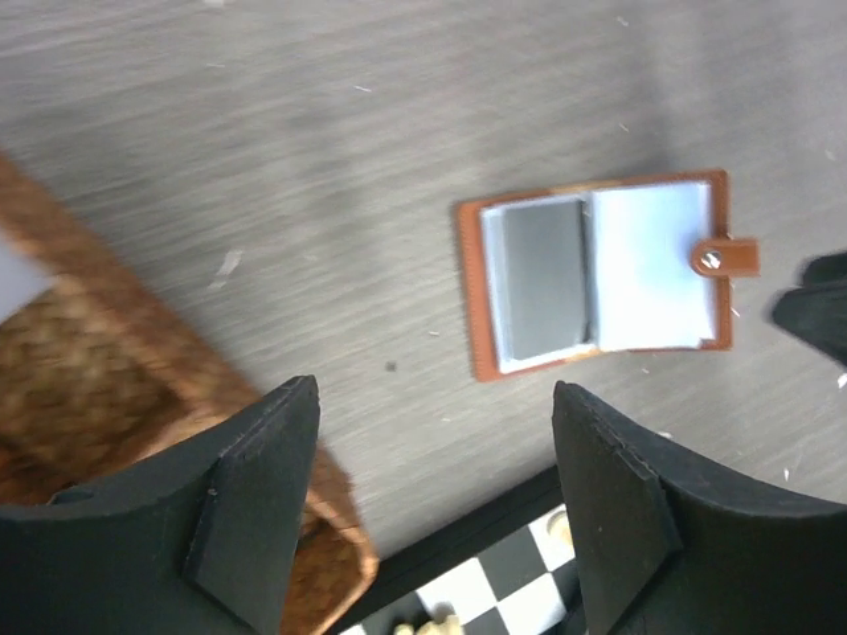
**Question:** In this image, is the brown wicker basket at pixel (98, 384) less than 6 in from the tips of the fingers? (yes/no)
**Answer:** no

